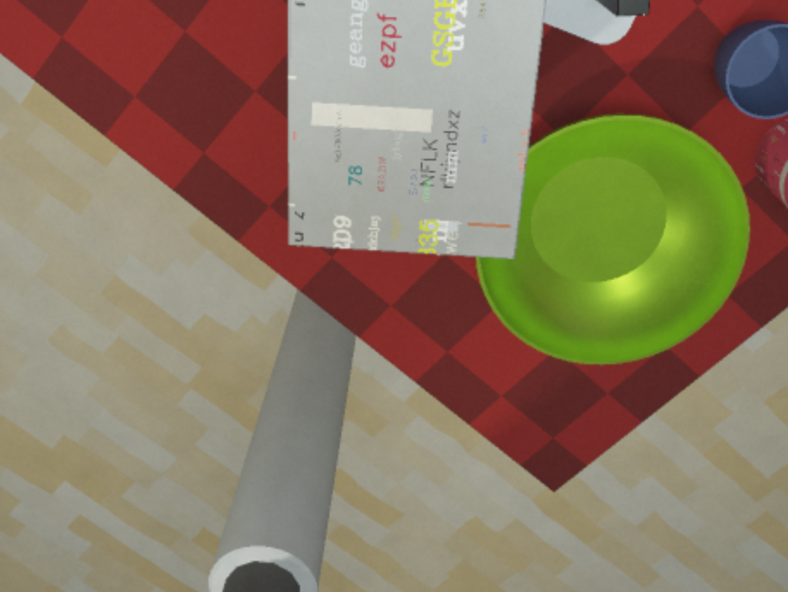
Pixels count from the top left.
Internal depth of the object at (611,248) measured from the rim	4.4 cm
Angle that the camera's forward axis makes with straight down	27°
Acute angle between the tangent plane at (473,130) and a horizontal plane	0°
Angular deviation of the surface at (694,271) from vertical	44°
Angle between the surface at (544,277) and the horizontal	32°
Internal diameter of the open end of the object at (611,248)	16.2 cm
